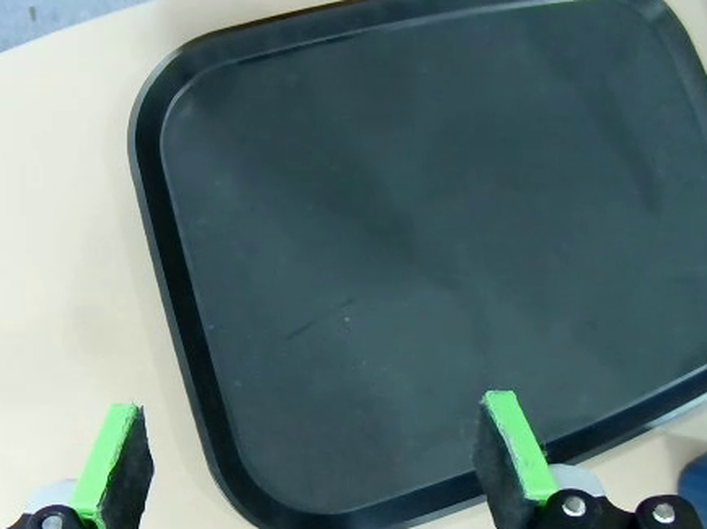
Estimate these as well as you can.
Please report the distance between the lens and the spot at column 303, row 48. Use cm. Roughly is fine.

Approx. 30 cm.

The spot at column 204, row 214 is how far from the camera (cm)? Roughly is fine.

Approx. 28 cm.

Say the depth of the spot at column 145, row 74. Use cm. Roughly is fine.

Approx. 29 cm.

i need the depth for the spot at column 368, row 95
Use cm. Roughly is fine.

Approx. 30 cm.

